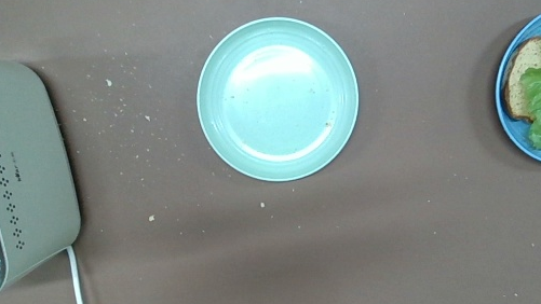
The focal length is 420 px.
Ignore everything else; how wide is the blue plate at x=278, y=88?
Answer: Approximately 19.9cm.
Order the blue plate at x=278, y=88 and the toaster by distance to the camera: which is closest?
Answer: It looks like the toaster is nearer.
